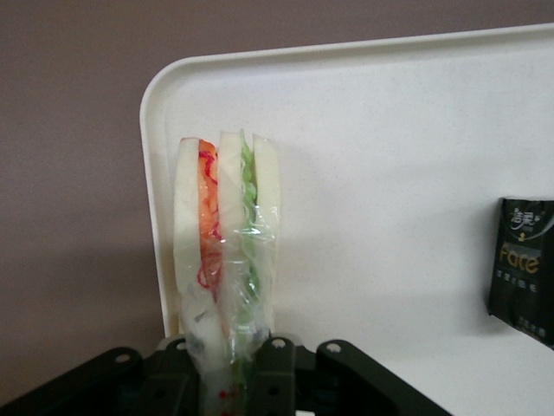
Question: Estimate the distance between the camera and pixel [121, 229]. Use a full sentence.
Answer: The camera's distance to pixel [121, 229] comes out to 211mm.

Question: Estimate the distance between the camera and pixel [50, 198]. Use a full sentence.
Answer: The camera's distance to pixel [50, 198] comes out to 210mm.

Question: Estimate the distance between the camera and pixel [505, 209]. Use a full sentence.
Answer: The camera's distance to pixel [505, 209] comes out to 195mm.

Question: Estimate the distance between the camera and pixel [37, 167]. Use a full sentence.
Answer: The camera's distance to pixel [37, 167] comes out to 209mm.

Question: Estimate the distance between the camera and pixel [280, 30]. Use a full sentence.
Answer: The camera's distance to pixel [280, 30] comes out to 205mm.

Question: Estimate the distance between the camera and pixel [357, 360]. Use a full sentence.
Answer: The camera's distance to pixel [357, 360] comes out to 109mm.

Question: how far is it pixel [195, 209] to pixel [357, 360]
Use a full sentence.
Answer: A straight line from pixel [195, 209] to pixel [357, 360] would be 80mm long.

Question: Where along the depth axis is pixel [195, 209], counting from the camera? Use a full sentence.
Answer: Pixel [195, 209] is at a depth of 131mm.

